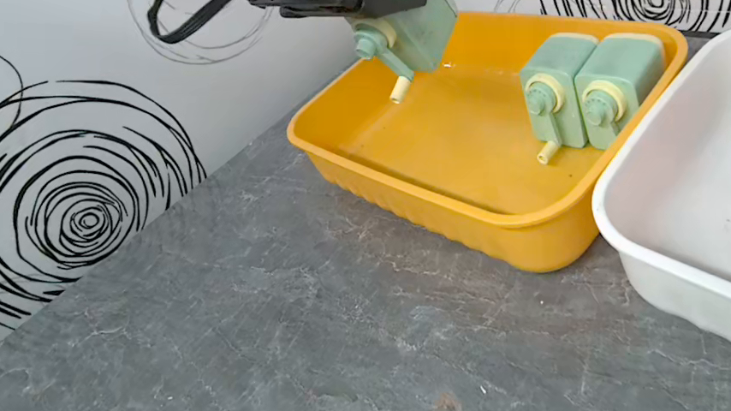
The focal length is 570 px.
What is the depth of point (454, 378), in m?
0.388
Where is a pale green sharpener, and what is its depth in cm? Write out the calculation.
Location: (549, 72)
Edges: (547, 163), (561, 32)
Size in the image = √((561 - 547)² + (163 - 32)²) = 132 px
True size ≈ 11.1 cm
Depth = focal length × true size / size in the image = 570 × 11.1 / 132 = 47.9 cm
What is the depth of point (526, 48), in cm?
62.0
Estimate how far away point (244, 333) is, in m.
0.492
